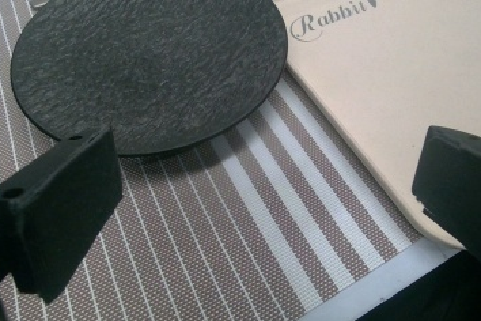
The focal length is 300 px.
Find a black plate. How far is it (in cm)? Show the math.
Location: (159, 68)
Endpoints: (11, 78), (279, 78)
Size in pixels = 279 - 11 = 268 px
Actual size: about 19.0 cm
Depth = focal length * actual size / size in pixels = 300 * 19.0 / 268 = 21.3 cm
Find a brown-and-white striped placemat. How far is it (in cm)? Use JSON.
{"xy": [256, 221], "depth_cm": 18.6}
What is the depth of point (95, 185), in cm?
7.6
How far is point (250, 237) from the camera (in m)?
0.181
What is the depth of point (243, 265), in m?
0.173
